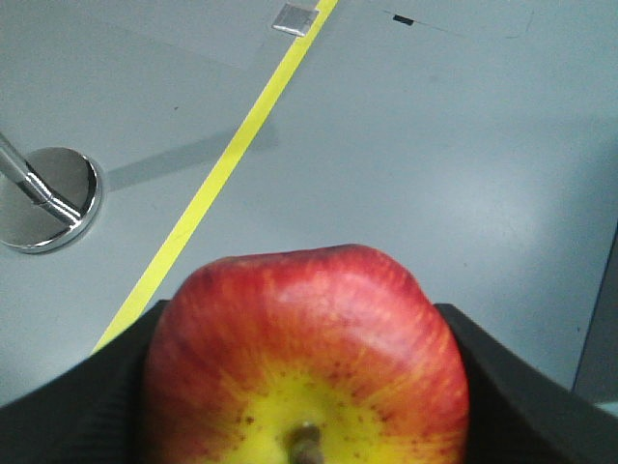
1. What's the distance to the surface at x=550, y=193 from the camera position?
119.0 cm
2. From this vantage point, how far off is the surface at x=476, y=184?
122.0 cm
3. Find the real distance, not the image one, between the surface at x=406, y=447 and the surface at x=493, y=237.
115.3 cm
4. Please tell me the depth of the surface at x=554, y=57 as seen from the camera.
136.2 cm
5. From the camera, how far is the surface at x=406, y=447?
8.7 cm
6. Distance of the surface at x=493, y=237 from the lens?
115.6 cm
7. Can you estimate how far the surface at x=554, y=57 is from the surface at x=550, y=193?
44.0 cm
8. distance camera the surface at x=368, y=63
141.7 cm
